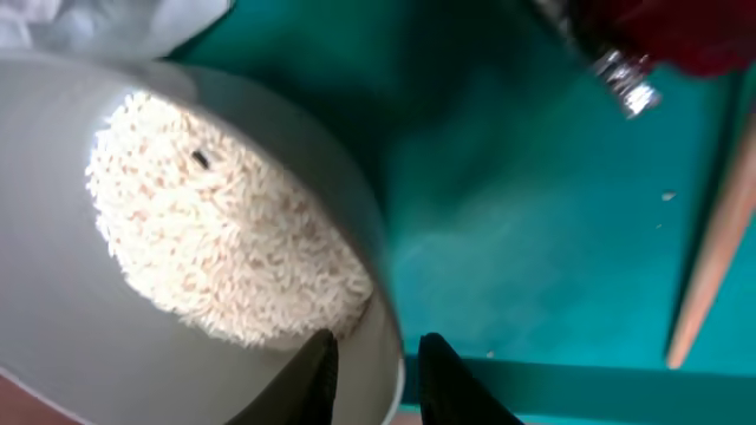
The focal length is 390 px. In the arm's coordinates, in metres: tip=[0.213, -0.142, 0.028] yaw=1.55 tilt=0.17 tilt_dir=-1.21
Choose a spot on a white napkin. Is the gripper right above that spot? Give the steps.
White napkin: pixel (106, 18)
Where the gripper would land: (394, 265)
Error right in the image ≈ -0.068 m
Error up in the image ≈ 0.072 m
Image right, in the arm's axes = (cos(yaw), sin(yaw)) = (cos(1.55), sin(1.55)) = (0.021, 1.000)
Image up, in the arm's axes = (-sin(yaw), cos(yaw)) = (-1.000, 0.021)
Move = error right · image right + error up · image up = -0.068 · (0.021, 1.000) + 0.072 · (-1.000, 0.021) = (-0.073, -0.066) m
Target = tip + move = (0.213, -0.142) + (-0.073, -0.066) = (0.140, -0.208) m
Length of the move = √((-0.073)² + (-0.066)²) = 0.098 m
Lined up (within 0.02 m)? 0.098 ≥ 0.02, so no
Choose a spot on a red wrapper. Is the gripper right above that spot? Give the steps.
Red wrapper: pixel (673, 24)
Where the gripper would land: (394, 265)
Error right in the image ≈ 0.043 m
Error up in the image ≈ 0.074 m
Image right, in the arm's axes = (cos(yaw), sin(yaw)) = (cos(1.55), sin(1.55)) = (0.021, 1.000)
Image up, in the arm's axes = (-sin(yaw), cos(yaw)) = (-1.000, 0.021)
Move = error right · image right + error up · image up = 0.043 · (0.021, 1.000) + 0.074 · (-1.000, 0.021) = (-0.073, 0.045) m
Target = tip + move = (0.213, -0.142) + (-0.073, 0.045) = (0.140, -0.097) m
Length of the move = √((-0.073)² + 0.045²) = 0.086 m
Lined up (within 0.02 m)? 0.086 ≥ 0.02, so no
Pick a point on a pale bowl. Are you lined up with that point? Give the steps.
Pale bowl: pixel (71, 342)
Where the gripper would land: (394, 265)
Error right in the image ≈ -0.103 m
Error up in the image ≈ -0.023 m
Image right, in the arm's axes = (cos(yaw), sin(yaw)) = (cos(1.55), sin(1.55)) = (0.021, 1.000)
Image up, in the arm's axes = (-sin(yaw), cos(yaw)) = (-1.000, 0.021)
Move = error right · image right + error up · image up = -0.103 · (0.021, 1.000) + (-0.023) · (-1.000, 0.021) = (0.021, -0.103) m
Target = tip + move = (0.213, -0.142) + (0.021, -0.103) = (0.234, -0.245) m
Length of the move = √(0.021² + (-0.103)²) = 0.105 m
Lined up (within 0.02 m)? 0.105 ≥ 0.02, so no
